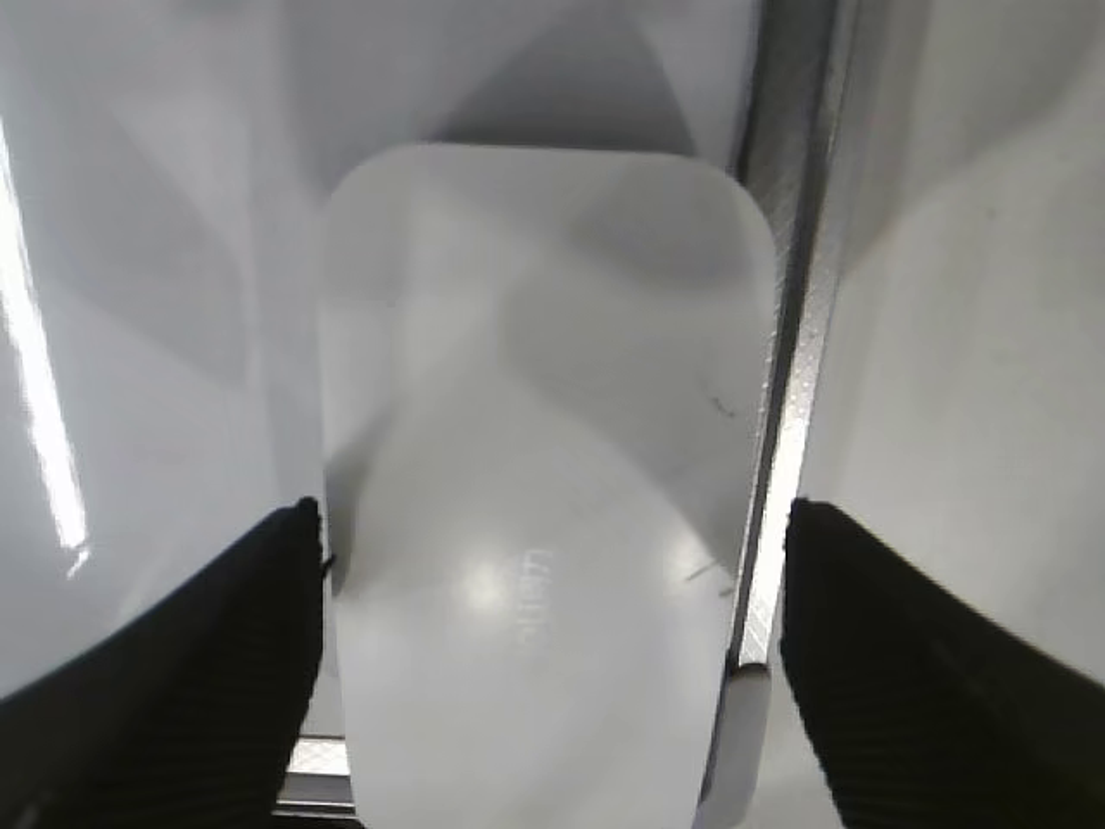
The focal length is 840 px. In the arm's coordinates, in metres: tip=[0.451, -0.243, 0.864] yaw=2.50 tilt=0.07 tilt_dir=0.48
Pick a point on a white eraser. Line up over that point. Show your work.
White eraser: pixel (544, 486)
Spot straight below the gripper: (548, 537)
Gap right in the image ~ -0.001 m
Gap up in the image ~ 0.008 m
Image right, in the arm's axes = (cos(yaw), sin(yaw)) = (cos(2.50), sin(2.50)) = (-0.801, 0.598)
Image up, in the arm's axes = (-sin(yaw), cos(yaw)) = (-0.598, -0.801)
Move = gap right * image right + gap up * image up = -0.001 * (-0.801, 0.598) + 0.008 * (-0.598, -0.801) = (-0.004, -0.007) m
New position = tip + move = (0.451, -0.243) + (-0.004, -0.007) = (0.447, -0.250) m
Length of the move = sqrt((-0.004)**2 + (-0.007)**2) = 0.008 m
Lined up before moving (within 0.02 m)? 0.008 < 0.02, so yes
